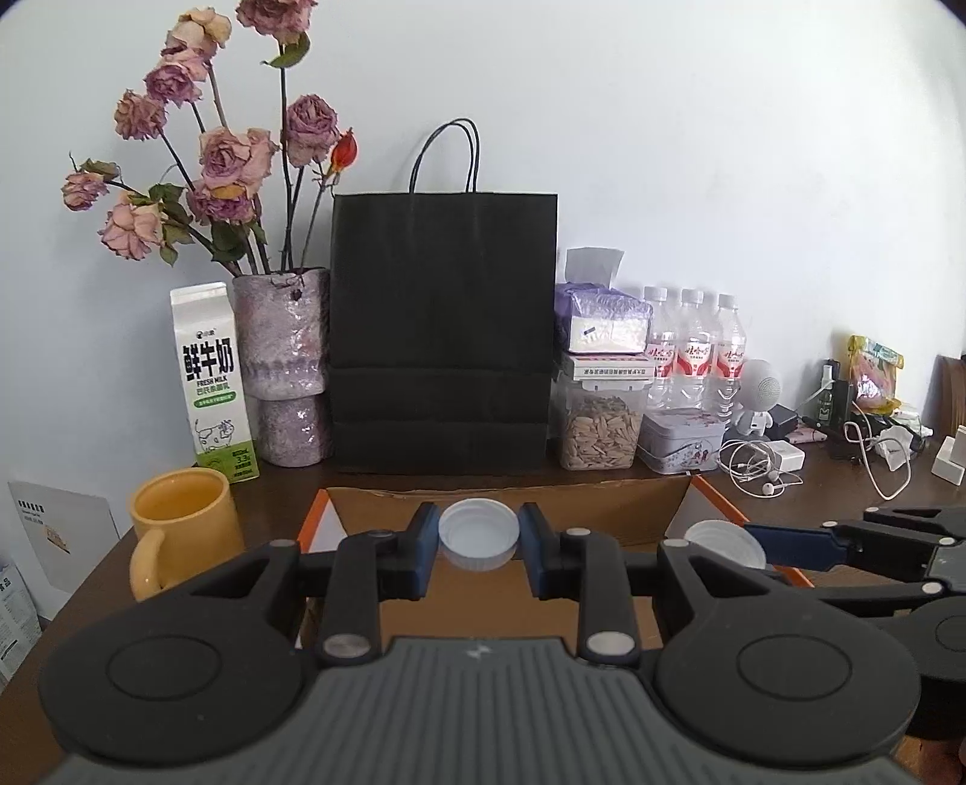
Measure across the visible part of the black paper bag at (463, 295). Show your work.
Actual span ≈ 24.4 cm
Opposite edges: (330, 293), (552, 297)
Span in pixels = sqrt((552 - 330)^2 + (297 - 293)^2) = 222 px
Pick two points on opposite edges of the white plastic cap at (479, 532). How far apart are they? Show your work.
Actual span ≈ 2.2 cm
Opposite edges: (479, 497), (479, 572)
Span in pixels = 572 - 497 = 75 px
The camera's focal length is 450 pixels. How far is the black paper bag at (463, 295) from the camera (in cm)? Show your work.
Distance = focal length * actual span / span in pixels = 450 * 24.4 / 222 = 49.5 cm
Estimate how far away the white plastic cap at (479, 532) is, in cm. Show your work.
Distance = focal length * actual span / span in pixels = 450 * 2.2 / 75 = 13.2 cm
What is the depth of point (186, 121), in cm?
46.1
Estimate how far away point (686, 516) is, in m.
0.37
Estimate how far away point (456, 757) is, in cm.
3.8
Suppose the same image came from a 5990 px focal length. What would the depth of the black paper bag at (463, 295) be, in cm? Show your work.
Distance = focal length * actual span / span in pixels = 5990 * 24.4 / 222 = 658.4 cm
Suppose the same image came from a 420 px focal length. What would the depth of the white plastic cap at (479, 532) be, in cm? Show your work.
Distance = focal length * actual span / span in pixels = 420 * 2.2 / 75 = 12.3 cm
